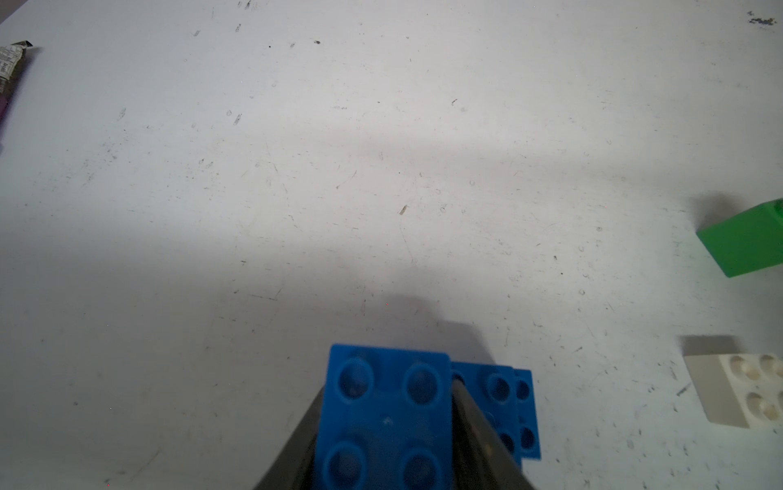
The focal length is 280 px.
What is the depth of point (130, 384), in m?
0.152
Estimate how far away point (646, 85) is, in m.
0.246
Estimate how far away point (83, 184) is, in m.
0.202
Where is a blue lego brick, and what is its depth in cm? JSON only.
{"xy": [384, 429], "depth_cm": 6.5}
